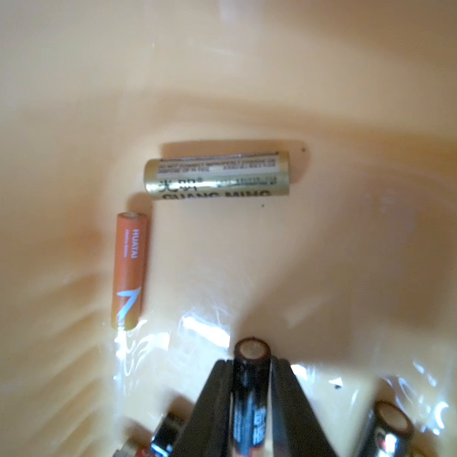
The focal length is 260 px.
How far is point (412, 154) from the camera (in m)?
0.080
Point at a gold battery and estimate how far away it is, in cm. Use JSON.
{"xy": [217, 178], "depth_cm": 7.9}
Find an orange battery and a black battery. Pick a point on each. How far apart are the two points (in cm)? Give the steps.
Orange battery: at (129, 270), depth ≈ 9.5 cm
Black battery: at (250, 379), depth ≈ 8.3 cm
Offset across the image ≈ 5.5 cm
Depth offset = 9.5 − 8.3 = 1.2 cm
Straight-line distance = √(offset across the image² + depth offset²) = √(5.5² + 1.2²) = 5.6 cm
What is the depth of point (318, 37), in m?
0.076
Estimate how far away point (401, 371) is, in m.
0.095
